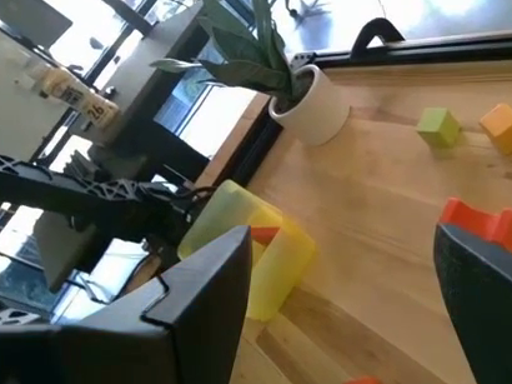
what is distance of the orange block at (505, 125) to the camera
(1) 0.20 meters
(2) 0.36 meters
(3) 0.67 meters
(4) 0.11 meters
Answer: 2
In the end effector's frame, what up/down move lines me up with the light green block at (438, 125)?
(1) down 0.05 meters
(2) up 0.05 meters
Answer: 1
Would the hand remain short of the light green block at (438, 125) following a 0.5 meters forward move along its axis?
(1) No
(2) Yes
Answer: 1
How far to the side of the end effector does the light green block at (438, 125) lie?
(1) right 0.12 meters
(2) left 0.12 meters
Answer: 1
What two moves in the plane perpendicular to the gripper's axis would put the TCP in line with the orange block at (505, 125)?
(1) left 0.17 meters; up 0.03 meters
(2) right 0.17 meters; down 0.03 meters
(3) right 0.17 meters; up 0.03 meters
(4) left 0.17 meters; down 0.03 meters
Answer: 2
